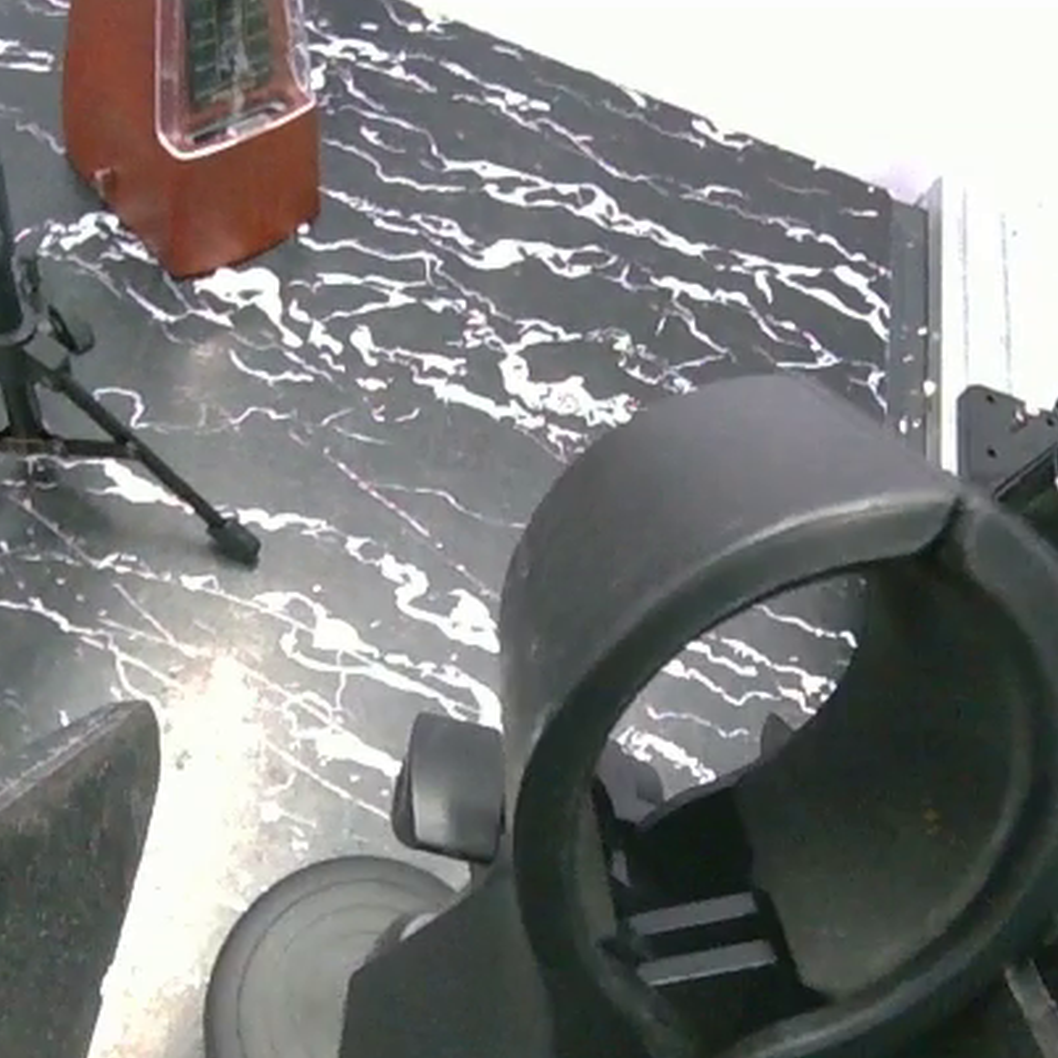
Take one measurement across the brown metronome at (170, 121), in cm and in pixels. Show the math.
Real span ≈ 12.3 cm
Opposite edges: (64, 121), (317, 121)
Span in the image = 317 - 64 = 253 px
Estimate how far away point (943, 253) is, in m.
0.66
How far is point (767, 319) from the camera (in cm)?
58.8
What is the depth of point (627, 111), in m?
0.64
